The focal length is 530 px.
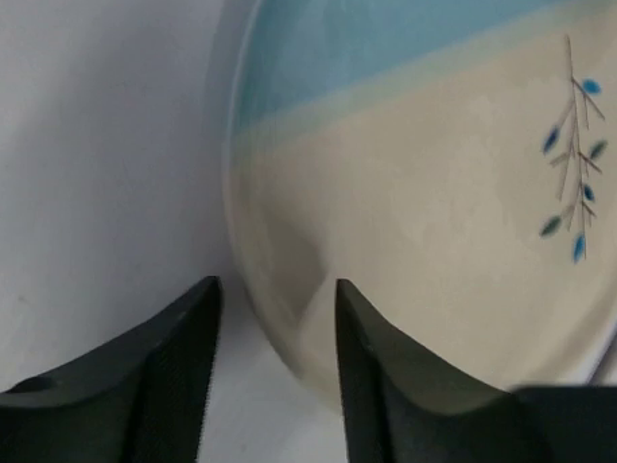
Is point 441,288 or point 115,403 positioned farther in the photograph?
point 441,288

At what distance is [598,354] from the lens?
249mm

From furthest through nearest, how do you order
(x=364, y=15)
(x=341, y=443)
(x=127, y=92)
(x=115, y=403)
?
(x=341, y=443)
(x=364, y=15)
(x=127, y=92)
(x=115, y=403)

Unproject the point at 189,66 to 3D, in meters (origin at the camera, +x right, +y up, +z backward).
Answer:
(-0.030, 0.042, -0.131)

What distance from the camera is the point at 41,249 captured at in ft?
0.40

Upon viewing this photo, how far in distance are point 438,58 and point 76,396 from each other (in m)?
0.15

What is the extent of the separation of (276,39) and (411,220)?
7.2cm

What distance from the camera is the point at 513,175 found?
0.637 ft

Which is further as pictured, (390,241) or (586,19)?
(586,19)

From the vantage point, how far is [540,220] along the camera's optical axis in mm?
205

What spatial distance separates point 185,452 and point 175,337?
0.02 metres

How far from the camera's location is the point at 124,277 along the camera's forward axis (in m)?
0.13

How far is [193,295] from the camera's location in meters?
0.13

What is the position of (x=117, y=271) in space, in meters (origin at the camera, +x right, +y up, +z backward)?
(-0.048, -0.010, -0.132)

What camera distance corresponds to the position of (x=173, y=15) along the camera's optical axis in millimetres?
127

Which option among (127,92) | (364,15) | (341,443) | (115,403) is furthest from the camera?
(341,443)

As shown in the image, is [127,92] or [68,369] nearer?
[68,369]

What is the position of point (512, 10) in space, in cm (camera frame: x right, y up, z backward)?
(7.0, 7.6, -18.0)

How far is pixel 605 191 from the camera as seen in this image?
223 mm

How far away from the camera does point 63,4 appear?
11.5 centimetres

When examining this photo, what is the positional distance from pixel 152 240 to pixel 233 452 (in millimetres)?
71

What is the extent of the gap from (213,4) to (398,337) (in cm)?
9.3

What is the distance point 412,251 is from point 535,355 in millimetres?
86
